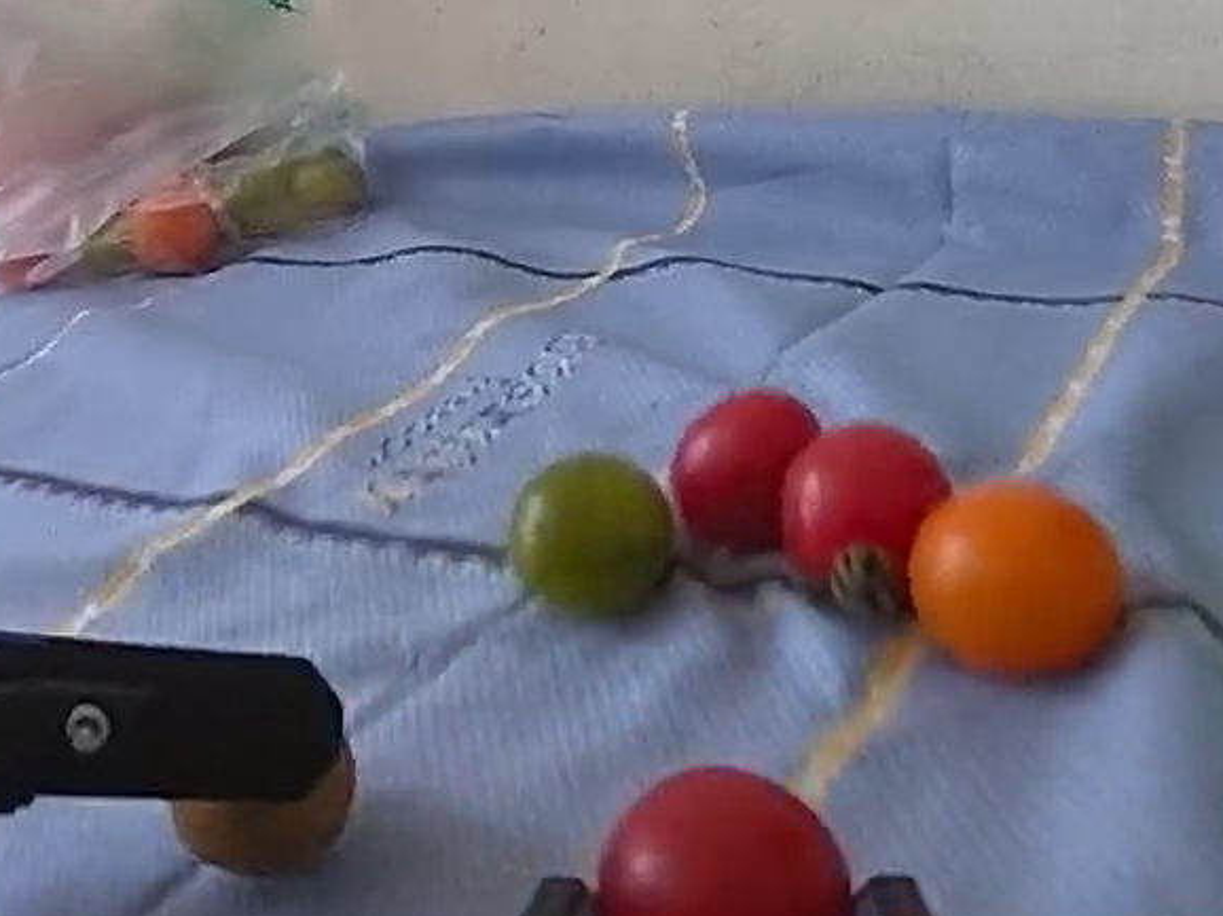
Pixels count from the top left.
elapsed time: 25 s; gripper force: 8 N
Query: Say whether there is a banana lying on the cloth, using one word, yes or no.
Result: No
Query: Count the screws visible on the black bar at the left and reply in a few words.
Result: One screw
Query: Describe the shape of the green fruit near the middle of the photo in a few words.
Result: Round, like a ball
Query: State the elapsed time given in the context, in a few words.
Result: 25 s
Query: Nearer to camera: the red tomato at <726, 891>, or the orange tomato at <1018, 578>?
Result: the red tomato
